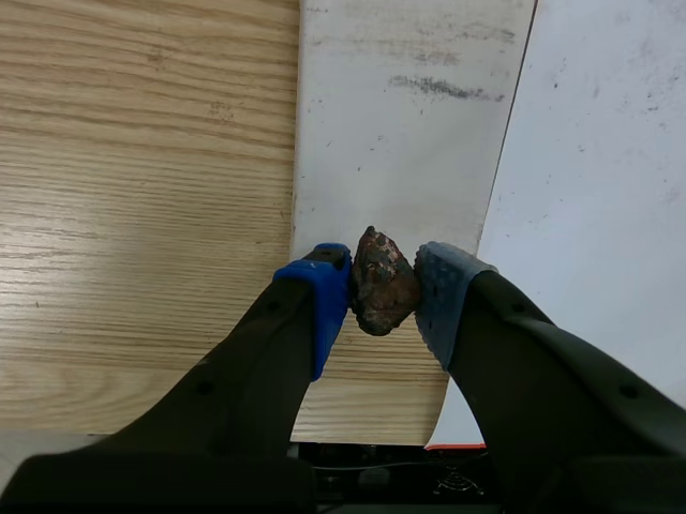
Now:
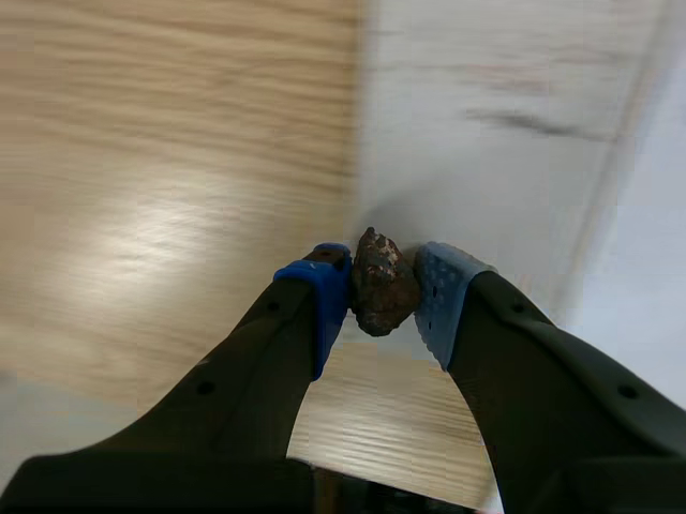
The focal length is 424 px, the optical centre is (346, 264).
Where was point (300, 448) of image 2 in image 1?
hidden
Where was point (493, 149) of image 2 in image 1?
[418, 113]
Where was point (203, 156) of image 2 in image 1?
[133, 137]
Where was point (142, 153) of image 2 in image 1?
[60, 137]
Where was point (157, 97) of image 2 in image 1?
[75, 75]
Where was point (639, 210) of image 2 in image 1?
[530, 161]
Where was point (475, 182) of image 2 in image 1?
[405, 144]
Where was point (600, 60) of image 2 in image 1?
[496, 36]
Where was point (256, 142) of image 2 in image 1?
[191, 120]
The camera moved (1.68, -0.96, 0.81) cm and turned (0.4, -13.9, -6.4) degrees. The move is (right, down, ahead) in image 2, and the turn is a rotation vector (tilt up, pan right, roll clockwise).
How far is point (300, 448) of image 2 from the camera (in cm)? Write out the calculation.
In image 1: hidden, so can't triangulate
Estimated depth ≈ 17.6 cm
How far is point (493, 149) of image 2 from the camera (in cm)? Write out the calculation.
In image 1: (418, 113)
Lens distortion: small
Without the rotation = (418, 113) rotated by (-0.4, 13.9, 6.4) degrees = (548, 120)
Shift in x = 548 - 493 = 55 px
Pixels from centre = 548 - 346 = 202 px
Depth = (focal length × move right - pixels from centre × move ahead) / shift = (424 × 1.68 - 202 × 0.81) / 55 = (712.32 - 163.62) / 55 = 548.7 / 55 = 10.0 cm
